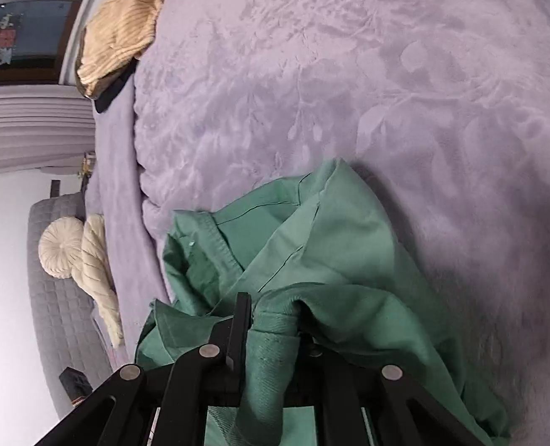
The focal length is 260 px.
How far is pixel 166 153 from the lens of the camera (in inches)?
16.28

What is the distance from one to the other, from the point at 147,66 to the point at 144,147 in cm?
25.2

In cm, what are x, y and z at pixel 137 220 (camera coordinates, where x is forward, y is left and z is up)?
(49.4, 29.1, 0.9)

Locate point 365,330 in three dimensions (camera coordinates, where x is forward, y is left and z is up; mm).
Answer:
(95, -38, -44)

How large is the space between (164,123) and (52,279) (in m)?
1.38

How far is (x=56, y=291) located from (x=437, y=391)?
168.0 cm

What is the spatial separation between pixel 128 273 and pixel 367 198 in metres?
0.57

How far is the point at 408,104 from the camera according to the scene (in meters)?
0.14

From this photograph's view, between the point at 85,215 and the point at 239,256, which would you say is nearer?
the point at 239,256

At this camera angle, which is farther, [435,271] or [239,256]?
[239,256]

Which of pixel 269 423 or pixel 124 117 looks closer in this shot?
pixel 269 423

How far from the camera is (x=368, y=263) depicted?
14.4cm

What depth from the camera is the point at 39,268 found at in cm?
105.2

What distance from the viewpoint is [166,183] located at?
0.43 metres

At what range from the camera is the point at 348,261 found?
15.3cm

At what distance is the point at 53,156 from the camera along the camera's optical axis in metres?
1.37

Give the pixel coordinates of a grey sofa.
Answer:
[58,298]

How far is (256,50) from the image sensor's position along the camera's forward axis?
235 millimetres
